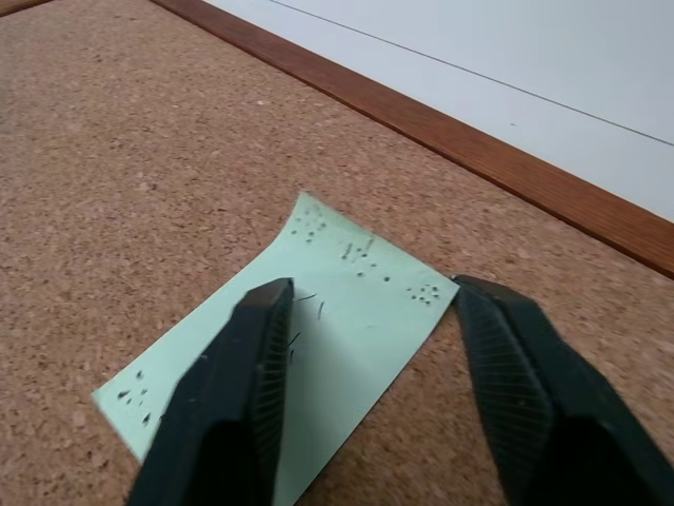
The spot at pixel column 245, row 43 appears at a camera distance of 194mm.
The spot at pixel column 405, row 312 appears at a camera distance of 102mm.
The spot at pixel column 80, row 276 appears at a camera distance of 116mm.
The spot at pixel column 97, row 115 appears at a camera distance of 166mm.
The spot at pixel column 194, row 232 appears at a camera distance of 124mm.
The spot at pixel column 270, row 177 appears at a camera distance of 137mm.
